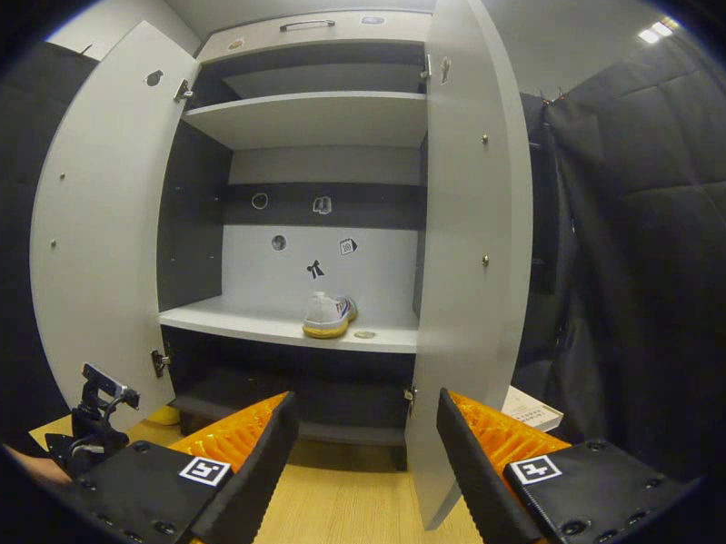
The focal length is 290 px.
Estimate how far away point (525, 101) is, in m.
0.972
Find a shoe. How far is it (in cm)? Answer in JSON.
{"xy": [328, 315], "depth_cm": 42.6}
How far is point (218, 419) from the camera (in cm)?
40.5
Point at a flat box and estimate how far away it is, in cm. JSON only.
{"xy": [532, 412], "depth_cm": 55.1}
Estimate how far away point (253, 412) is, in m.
0.116
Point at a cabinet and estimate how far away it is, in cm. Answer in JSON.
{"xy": [320, 212], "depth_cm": 67.4}
